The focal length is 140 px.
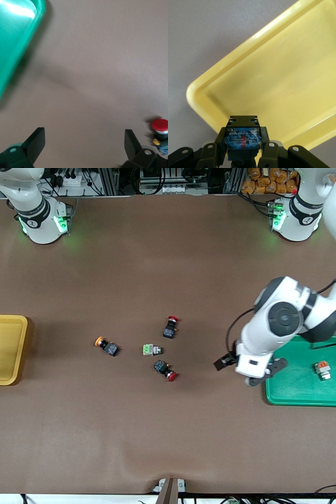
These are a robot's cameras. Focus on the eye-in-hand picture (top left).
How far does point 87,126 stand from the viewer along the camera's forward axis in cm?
30.8

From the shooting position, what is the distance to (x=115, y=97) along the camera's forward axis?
0.29 meters

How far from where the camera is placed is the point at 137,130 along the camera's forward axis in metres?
0.31

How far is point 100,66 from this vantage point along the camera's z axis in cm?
27.4

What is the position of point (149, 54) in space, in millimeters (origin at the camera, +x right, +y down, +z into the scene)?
(134, -61, 268)

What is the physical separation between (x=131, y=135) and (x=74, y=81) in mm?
177

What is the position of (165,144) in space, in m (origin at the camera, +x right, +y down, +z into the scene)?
(0.183, 0.136, 0.288)

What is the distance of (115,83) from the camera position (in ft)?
0.93

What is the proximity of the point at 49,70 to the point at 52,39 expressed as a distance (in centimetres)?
6.1

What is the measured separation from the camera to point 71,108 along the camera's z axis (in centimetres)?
29.7

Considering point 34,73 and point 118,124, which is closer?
point 34,73

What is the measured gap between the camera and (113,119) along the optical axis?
11.97 inches

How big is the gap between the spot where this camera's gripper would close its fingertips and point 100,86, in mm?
139

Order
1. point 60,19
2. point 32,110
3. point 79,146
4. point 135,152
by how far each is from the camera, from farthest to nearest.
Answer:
point 79,146 > point 32,110 > point 60,19 > point 135,152

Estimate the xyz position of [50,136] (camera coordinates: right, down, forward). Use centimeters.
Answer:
(-7.7, 12.0, 31.4)

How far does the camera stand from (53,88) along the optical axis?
0.29 m

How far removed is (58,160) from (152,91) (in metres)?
0.28

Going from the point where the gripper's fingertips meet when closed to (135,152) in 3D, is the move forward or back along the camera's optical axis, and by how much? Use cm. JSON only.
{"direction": "back", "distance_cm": 5.4}

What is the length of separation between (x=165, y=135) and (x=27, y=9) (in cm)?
37.1

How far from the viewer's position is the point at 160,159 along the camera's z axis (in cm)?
9.8

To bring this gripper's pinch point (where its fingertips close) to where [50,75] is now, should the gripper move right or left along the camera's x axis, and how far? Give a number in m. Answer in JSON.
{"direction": "left", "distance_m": 0.069}

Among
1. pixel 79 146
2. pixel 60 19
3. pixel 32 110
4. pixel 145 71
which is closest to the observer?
pixel 60 19

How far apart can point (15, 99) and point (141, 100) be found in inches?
10.70

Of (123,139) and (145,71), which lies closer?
(145,71)

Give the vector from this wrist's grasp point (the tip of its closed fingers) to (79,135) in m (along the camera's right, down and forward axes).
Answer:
(-0.011, 0.055, 0.150)

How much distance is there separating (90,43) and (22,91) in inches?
6.68
